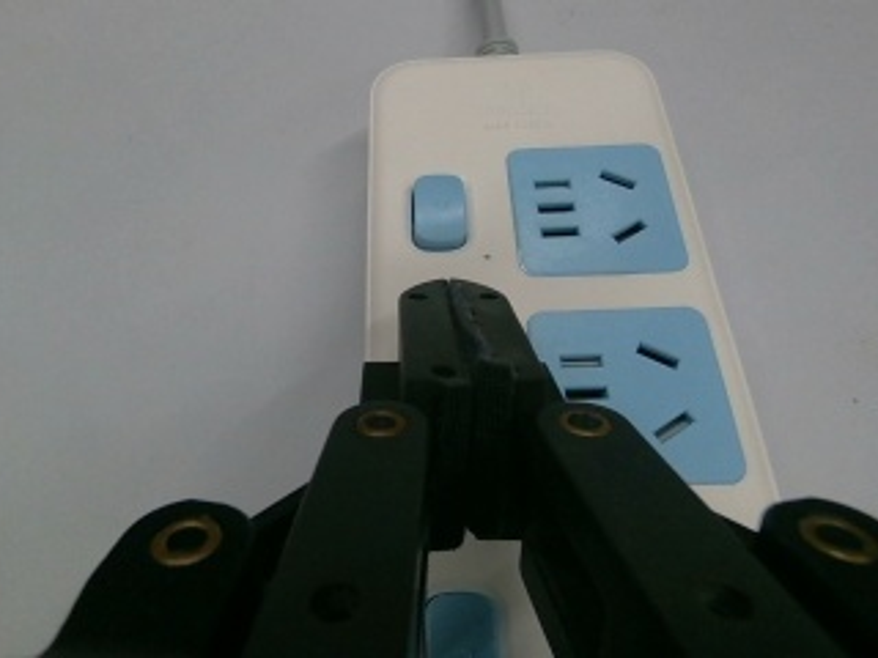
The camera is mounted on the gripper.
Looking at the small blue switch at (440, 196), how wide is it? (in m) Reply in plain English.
The small blue switch at (440, 196): about 0.011 m.

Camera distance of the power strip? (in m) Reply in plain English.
It's about 0.130 m away.

